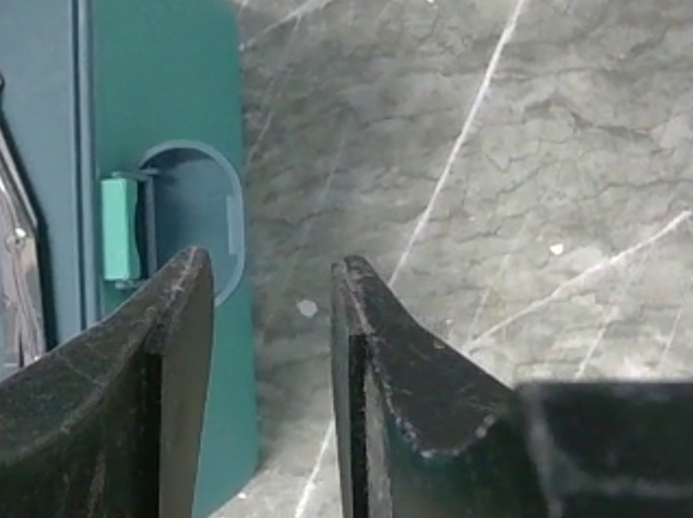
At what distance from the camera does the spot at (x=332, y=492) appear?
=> 341 millimeters.
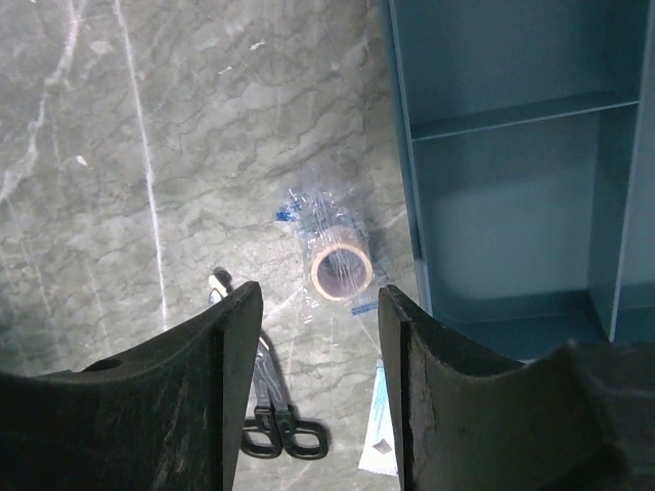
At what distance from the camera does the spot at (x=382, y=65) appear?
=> 156 millimeters.
